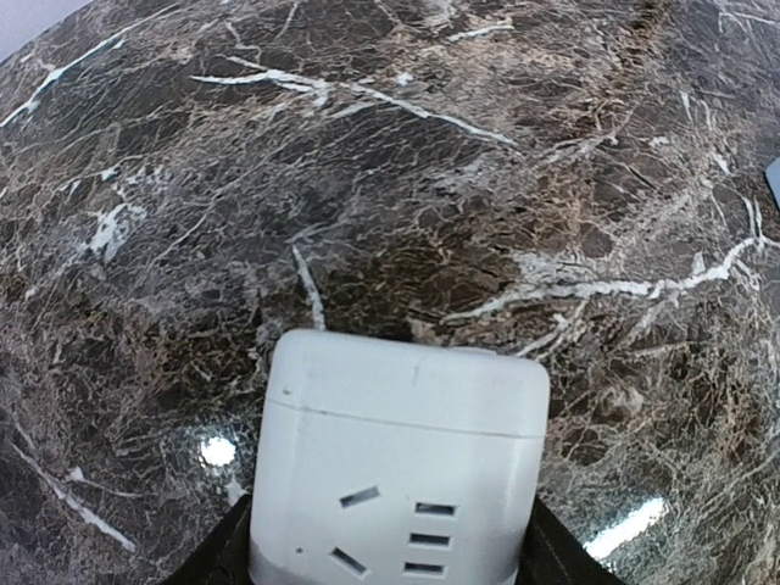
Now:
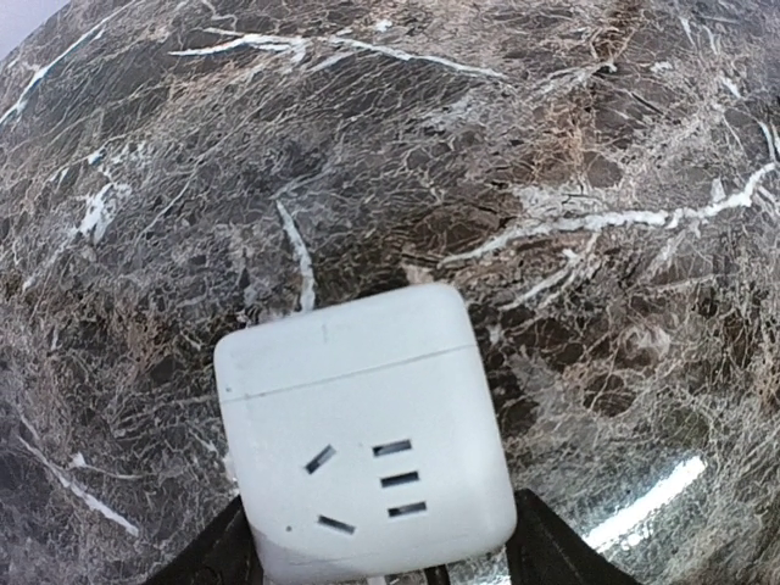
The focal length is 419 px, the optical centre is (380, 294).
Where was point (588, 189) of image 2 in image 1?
[581, 259]
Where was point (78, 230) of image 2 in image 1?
[88, 247]
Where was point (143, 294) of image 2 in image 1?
[154, 320]
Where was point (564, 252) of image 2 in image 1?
[555, 317]
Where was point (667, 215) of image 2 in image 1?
[650, 285]
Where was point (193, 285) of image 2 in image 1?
[205, 318]
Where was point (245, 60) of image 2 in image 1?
[268, 96]
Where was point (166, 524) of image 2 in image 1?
[164, 542]
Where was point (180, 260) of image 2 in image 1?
[194, 291]
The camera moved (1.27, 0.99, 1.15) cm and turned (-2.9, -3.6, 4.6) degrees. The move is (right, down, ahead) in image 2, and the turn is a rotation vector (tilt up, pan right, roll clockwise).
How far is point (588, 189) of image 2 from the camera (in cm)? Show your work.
In image 1: (581, 259)
Lens distortion: too large to triangulate
Depth by eye ≈ 14.1 cm
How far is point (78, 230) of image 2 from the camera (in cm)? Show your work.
In image 1: (88, 247)
Lens distortion: too large to triangulate
Depth by eye ≈ 16.1 cm
